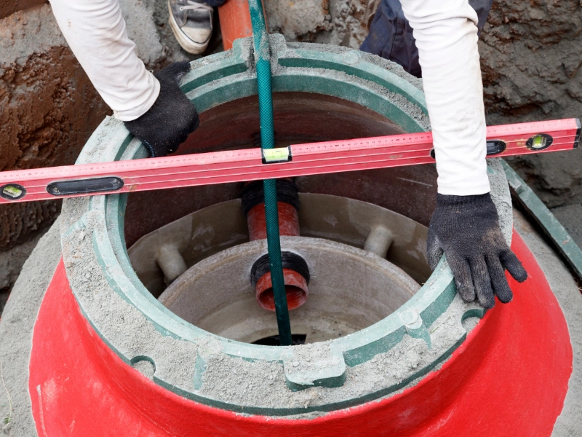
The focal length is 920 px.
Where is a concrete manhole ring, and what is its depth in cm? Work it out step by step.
Position in the image: (214, 352)
Opposite edges: (62, 229), (480, 316)
Size in the image = √((480 − 62)² + (316 − 229)²) = 427 px
Real size ≈ 67.3 cm
Distance = focal length × real size ÷ size in the image = 920 × 67.3 ÷ 427 = 145.0 cm
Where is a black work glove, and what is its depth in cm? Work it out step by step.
Position in the image: (473, 247)
Opposite edges: (442, 194), (503, 302)
Size in the image = √((503 − 442)² + (302 − 194)²) = 124 px
Real size ≈ 20.9 cm
Distance = focal length × real size ÷ size in the image = 920 × 20.9 ÷ 124 = 155.1 cm
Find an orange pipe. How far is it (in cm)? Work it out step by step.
Position in the image: (283, 221)
Opposite edges: (247, 223), (298, 218)
Size in the image = √((298 − 247)² + (223 − 218)²) = 51 px
Real size ≈ 12.2 cm
Distance = focal length × real size ÷ size in the image = 920 × 12.2 ÷ 51 = 220.1 cm
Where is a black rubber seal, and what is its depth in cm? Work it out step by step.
Position in the image: (286, 262)
Opposite edges: (250, 269), (306, 264)
Size in the image = √((306 − 250)² + (269 − 264)²) = 56 px
Real size ≈ 12.8 cm
Distance = focal length × real size ÷ size in the image = 920 × 12.8 ÷ 56 = 210.3 cm
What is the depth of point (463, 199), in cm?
159.1
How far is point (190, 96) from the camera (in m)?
1.804
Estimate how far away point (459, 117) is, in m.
1.539
